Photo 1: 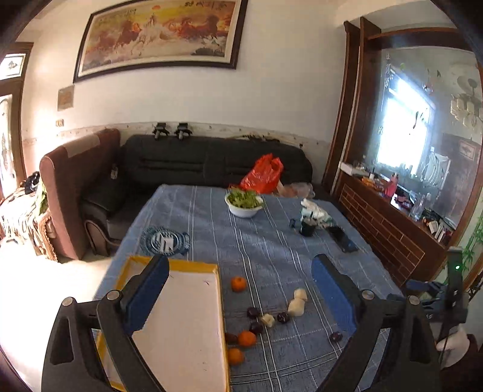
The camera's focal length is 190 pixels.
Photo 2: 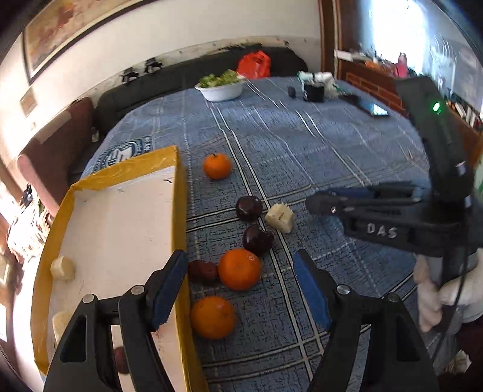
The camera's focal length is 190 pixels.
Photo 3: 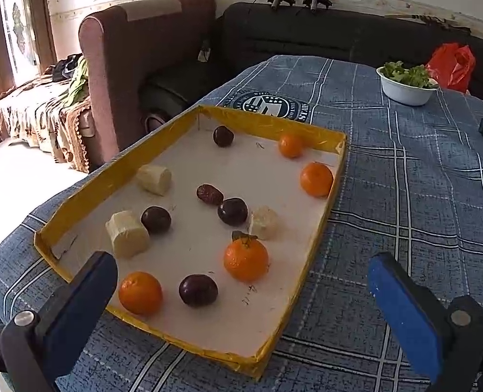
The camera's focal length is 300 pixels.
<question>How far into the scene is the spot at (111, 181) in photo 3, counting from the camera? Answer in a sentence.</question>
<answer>The spot at (111, 181) in photo 3 is at a depth of 31 cm.</answer>
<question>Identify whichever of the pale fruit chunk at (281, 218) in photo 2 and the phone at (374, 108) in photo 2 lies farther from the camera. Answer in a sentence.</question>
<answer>Between the pale fruit chunk at (281, 218) in photo 2 and the phone at (374, 108) in photo 2, the object deeper in the scene is the phone.</answer>
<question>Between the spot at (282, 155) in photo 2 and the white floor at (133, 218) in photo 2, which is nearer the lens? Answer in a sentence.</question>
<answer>Measured from the camera, the closer of the white floor at (133, 218) in photo 2 and the spot at (282, 155) in photo 2 is the white floor at (133, 218) in photo 2.</answer>
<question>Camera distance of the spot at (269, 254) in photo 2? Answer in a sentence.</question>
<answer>The camera sees the spot at (269, 254) in photo 2 at a depth of 17 cm.</answer>
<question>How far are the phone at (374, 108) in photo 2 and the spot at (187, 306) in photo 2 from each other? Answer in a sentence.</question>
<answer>Taking depth into account, the phone at (374, 108) in photo 2 and the spot at (187, 306) in photo 2 are 58 cm apart.</answer>
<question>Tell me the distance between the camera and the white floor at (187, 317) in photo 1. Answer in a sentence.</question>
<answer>The camera sees the white floor at (187, 317) in photo 1 at a depth of 32 cm.</answer>
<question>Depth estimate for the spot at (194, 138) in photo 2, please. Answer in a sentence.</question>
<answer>In camera coordinates, the spot at (194, 138) in photo 2 has a depth of 32 cm.</answer>
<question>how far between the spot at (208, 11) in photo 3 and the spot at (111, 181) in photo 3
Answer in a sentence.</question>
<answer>The actual distance between the spot at (208, 11) in photo 3 and the spot at (111, 181) in photo 3 is close to 180 cm.</answer>
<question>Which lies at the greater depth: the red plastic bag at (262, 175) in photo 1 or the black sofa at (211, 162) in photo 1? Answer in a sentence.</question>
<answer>Of the two, the red plastic bag at (262, 175) in photo 1 and the black sofa at (211, 162) in photo 1, the farther is the black sofa.</answer>
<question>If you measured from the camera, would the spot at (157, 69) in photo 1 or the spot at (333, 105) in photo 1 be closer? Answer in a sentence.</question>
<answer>Between the spot at (157, 69) in photo 1 and the spot at (333, 105) in photo 1, the one more in the foreground is the spot at (157, 69) in photo 1.</answer>
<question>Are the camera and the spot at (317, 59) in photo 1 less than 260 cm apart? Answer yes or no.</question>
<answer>yes</answer>
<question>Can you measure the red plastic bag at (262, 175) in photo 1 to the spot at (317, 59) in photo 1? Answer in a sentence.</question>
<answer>Measured point to point, the red plastic bag at (262, 175) in photo 1 and the spot at (317, 59) in photo 1 are 150 cm apart.</answer>
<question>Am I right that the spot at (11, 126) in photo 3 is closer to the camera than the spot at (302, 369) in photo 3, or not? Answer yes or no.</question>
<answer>no</answer>
